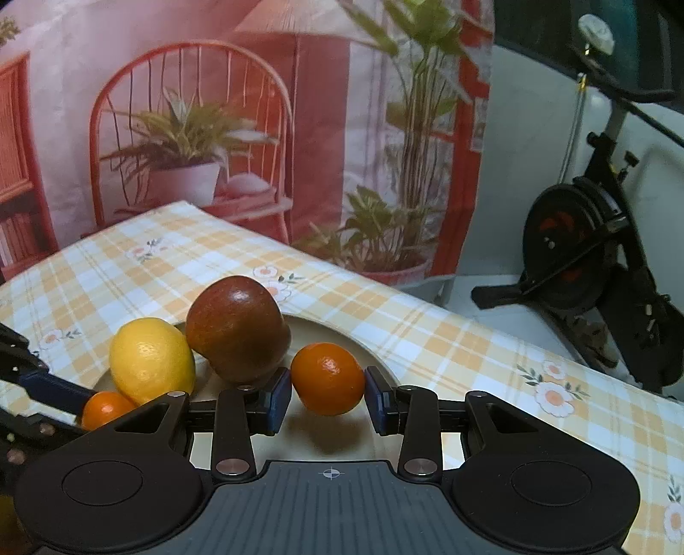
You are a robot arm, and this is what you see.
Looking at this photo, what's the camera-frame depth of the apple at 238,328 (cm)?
16.6 cm
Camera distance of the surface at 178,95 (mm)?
453 mm
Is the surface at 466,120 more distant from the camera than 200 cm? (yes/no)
no
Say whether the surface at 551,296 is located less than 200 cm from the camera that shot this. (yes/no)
yes
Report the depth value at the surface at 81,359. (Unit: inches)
7.6 in
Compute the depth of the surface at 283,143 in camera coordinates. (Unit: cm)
58.4 cm
